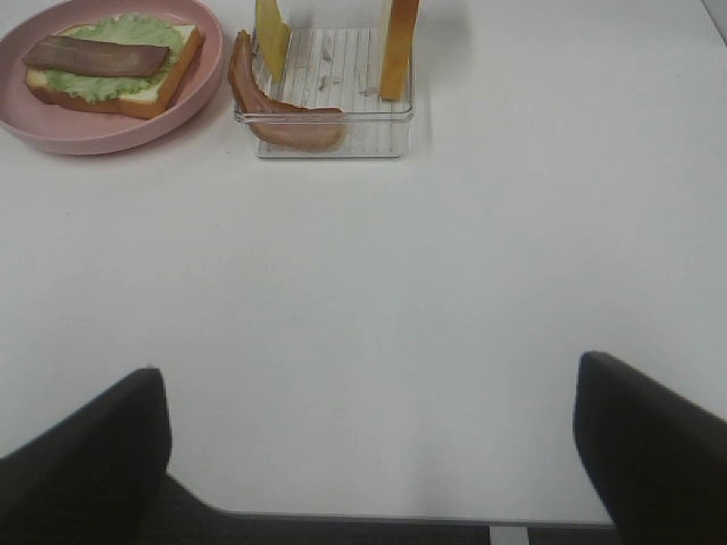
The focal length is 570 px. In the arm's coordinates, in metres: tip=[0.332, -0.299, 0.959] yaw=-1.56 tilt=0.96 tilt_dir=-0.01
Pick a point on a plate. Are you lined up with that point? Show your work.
Plate: at (57, 130)
Where the gripper would land, going straight down: (347, 541)
Offset right in the image: about -0.234 m
Offset up in the image: about 0.303 m
Image right, in the arm's axes = (cos(yaw), sin(yaw)) = (cos(-1.56), sin(-1.56)) = (0.011, -1.000)
Image up, in the arm's axes = (-sin(yaw), cos(yaw)) = (1.000, 0.011)
Move = offset right * image right + offset up * image up = -0.234 * (0.011, -1.000) + 0.303 * (1.000, 0.011) = (0.300, 0.237) m
Goal = tip + move = (0.332, -0.299) + (0.300, 0.237) = (0.632, -0.062) m
Distance to move = sqrt(0.300^2 + 0.237^2) = 0.382 m
Lined up (within 0.02 m)? 0.382 >= 0.02, so no
